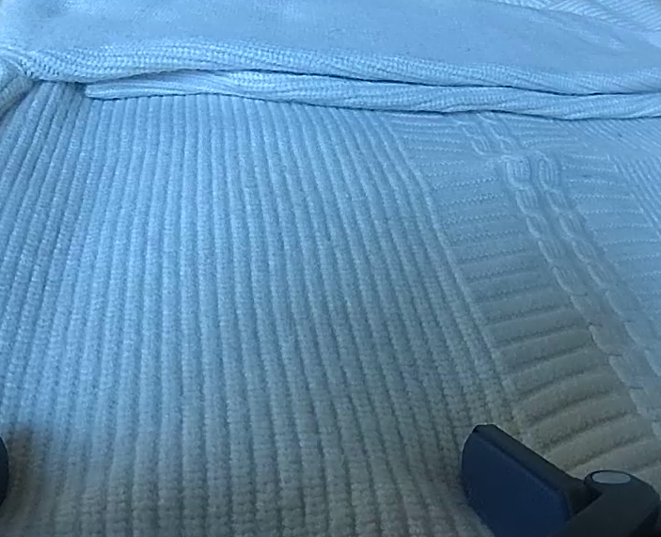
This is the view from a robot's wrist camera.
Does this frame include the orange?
Nope.
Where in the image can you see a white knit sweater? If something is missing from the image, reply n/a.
(247, 245)
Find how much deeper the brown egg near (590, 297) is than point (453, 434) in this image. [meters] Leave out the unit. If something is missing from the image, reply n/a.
n/a
